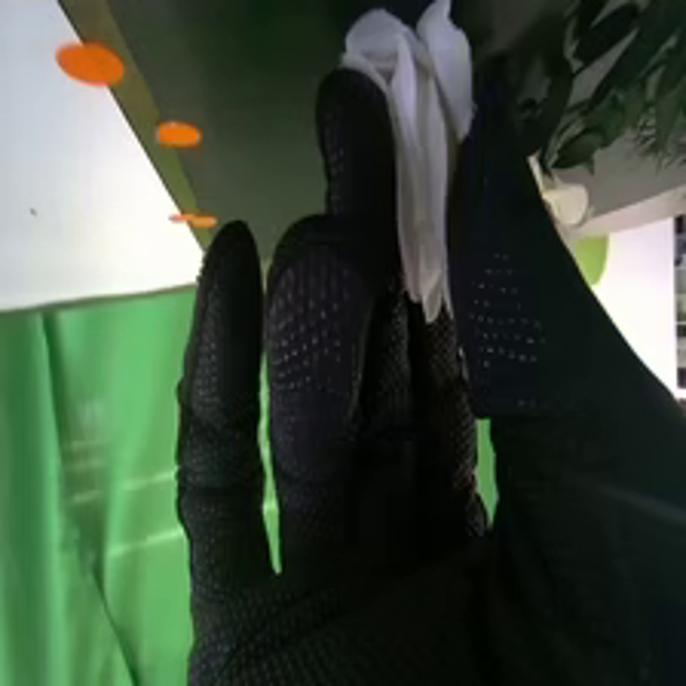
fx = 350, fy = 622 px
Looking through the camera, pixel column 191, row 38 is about 9.5 cm away.
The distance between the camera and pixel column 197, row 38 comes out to 9.5 cm.
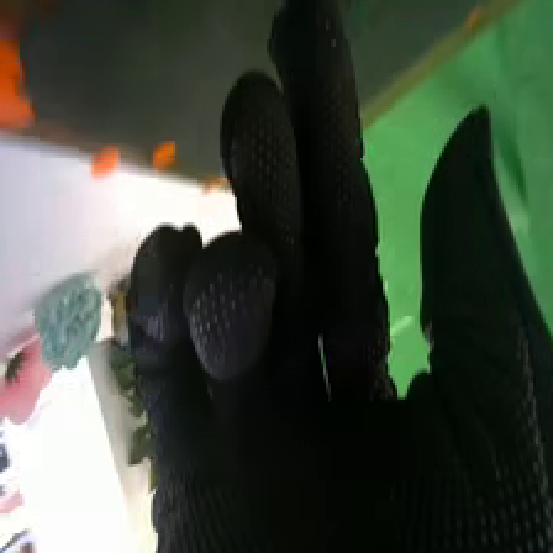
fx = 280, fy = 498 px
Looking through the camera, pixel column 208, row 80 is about 13.3 cm away.
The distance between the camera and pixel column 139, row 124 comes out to 12.9 cm.
